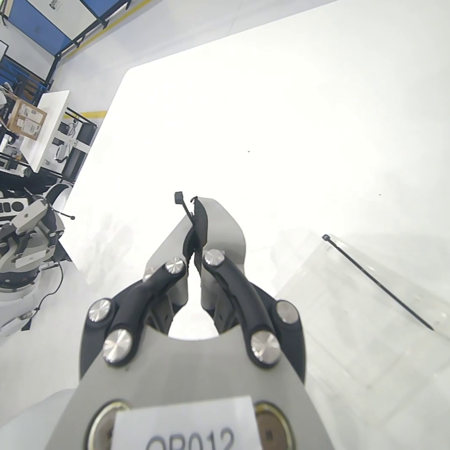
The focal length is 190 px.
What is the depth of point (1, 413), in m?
2.139
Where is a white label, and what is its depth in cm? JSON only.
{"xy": [224, 424], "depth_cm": 4.3}
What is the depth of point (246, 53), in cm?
33.0
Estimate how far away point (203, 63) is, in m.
0.393
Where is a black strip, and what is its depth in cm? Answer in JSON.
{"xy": [326, 238], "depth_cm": 16.3}
